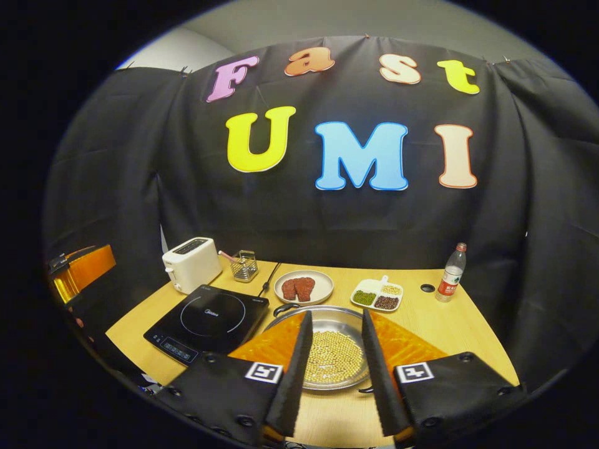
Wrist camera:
closest to cam between the point at (x=185, y=272) and the point at (x=306, y=202)? the point at (x=185, y=272)
So how far is the point at (x=420, y=252) from the point at (x=416, y=154), in cm? 43.9 cm
How far back from the lens is the point at (x=491, y=218), in cm? 52.9 cm
I want the one farther from the camera, the point at (x=335, y=342) or the point at (x=341, y=92). the point at (x=341, y=92)
depth check: the point at (x=416, y=154) vs the point at (x=420, y=252), which is farther the point at (x=420, y=252)
Compute the norm of the vector from the point at (x=491, y=218) to the point at (x=185, y=272). [cm] 120.0 cm
